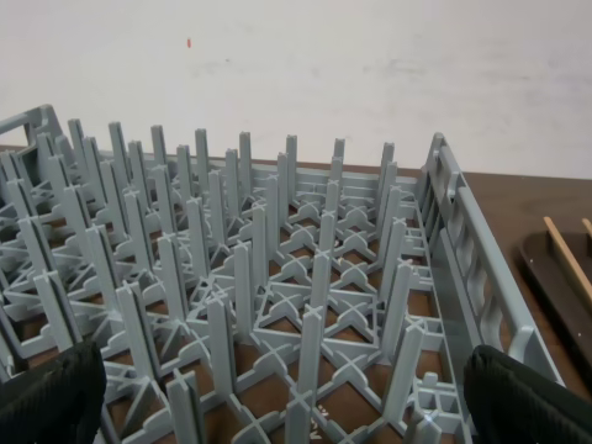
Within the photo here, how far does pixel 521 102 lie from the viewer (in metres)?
0.55

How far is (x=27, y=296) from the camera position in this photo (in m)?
0.32

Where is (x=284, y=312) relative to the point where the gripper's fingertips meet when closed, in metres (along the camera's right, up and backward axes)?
(-0.006, -0.038, -0.224)

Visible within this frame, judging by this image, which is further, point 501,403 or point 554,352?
point 554,352

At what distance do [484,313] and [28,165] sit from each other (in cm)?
51.1

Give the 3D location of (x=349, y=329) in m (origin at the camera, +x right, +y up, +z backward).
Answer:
(0.042, -0.085, -0.317)

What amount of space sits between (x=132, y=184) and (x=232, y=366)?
320mm

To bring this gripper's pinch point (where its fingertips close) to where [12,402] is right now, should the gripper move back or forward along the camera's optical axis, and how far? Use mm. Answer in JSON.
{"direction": "back", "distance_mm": 31}

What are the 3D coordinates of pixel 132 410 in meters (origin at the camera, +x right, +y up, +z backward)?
(-0.099, -0.114, -0.239)

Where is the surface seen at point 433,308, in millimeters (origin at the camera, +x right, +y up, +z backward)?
(115, -73, -337)

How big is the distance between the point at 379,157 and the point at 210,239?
31.6 centimetres

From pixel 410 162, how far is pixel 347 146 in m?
0.10

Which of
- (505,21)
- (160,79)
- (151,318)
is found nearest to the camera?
(151,318)

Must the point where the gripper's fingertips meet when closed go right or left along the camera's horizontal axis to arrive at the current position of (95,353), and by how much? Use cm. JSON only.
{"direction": "left", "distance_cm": 4.3}

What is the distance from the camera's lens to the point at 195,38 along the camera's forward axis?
54.1cm

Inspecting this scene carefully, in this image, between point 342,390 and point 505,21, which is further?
point 505,21

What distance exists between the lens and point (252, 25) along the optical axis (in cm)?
52.8

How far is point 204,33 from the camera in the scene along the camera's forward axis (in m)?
0.54

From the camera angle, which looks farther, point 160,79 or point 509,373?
point 160,79

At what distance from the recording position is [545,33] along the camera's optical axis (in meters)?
0.51

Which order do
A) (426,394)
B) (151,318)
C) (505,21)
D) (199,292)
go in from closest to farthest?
(426,394)
(151,318)
(199,292)
(505,21)

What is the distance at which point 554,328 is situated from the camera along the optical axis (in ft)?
1.10

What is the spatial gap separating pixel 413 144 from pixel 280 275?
33.7cm

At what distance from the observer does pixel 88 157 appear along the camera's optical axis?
1.407ft

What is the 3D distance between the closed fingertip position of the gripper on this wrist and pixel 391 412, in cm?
18.0

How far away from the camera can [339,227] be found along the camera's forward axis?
43.4cm

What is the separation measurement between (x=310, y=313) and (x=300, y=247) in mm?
201
